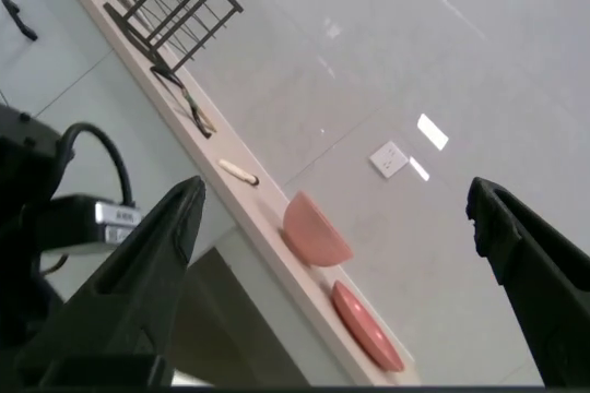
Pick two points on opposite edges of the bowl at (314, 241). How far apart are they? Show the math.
Actual span ≈ 12.5 cm
Endpoints: (286, 207), (334, 265)
Apparent span = √((334 - 286)² + (265 - 207)²) = 75 px
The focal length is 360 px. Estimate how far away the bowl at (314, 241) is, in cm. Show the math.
Distance = focal length · actual span / apparent span = 360 · 12.5 / 75 = 60.0 cm
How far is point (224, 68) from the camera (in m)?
1.279
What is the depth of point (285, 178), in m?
1.138
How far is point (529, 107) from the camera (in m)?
0.999
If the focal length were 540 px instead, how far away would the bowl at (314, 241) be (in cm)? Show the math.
Distance = focal length · actual span / apparent span = 540 · 12.5 / 75 = 90.0 cm
